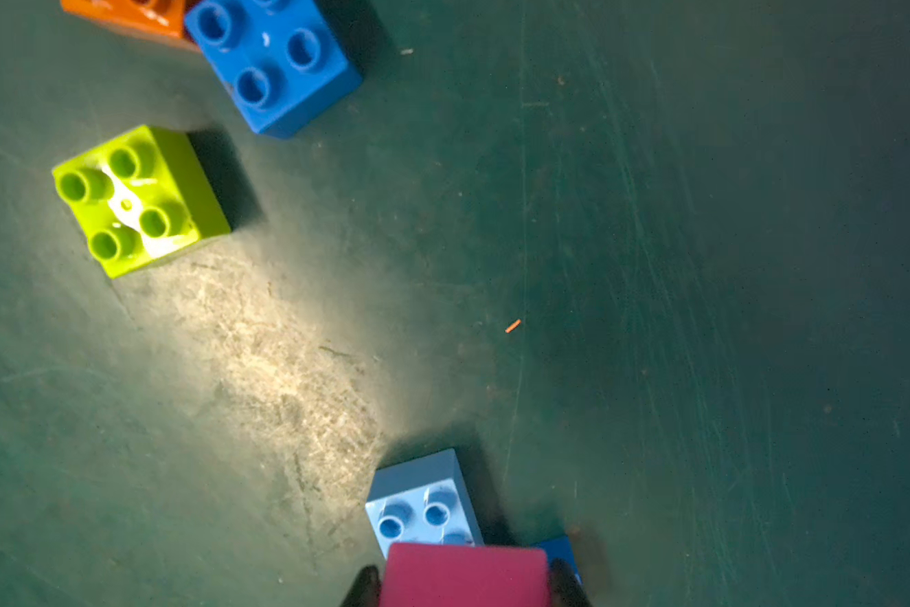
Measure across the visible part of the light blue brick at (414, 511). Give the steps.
True size ≈ 3.3 cm
Edge pixels: (371, 525), (468, 496)
Size in pixels = √((468 - 371)² + (525 - 496)²) = 101 px
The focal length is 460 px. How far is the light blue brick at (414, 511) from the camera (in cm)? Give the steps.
Distance = focal length × true size / size in pixels = 460 × 3.3 / 101 = 15.0 cm
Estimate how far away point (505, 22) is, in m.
0.136
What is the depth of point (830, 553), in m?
0.181
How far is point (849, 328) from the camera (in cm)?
15.9
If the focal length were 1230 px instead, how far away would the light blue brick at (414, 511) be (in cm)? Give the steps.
Distance = focal length × true size / size in pixels = 1230 × 3.3 / 101 = 40.2 cm
